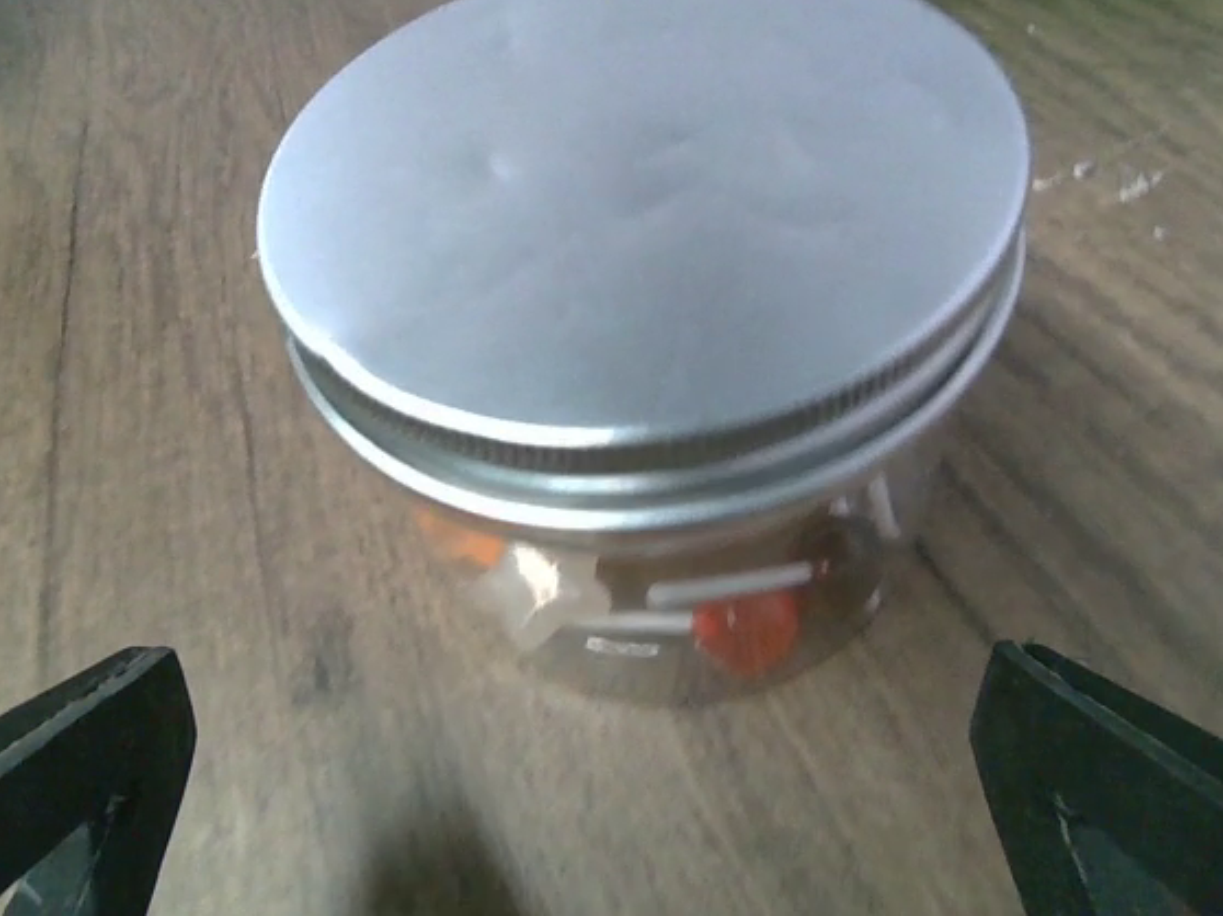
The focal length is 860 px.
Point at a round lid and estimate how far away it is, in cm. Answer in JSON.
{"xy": [660, 198], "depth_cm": 8.5}
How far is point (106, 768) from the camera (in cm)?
8.0
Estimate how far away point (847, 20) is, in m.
0.099
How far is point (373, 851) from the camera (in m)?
0.115
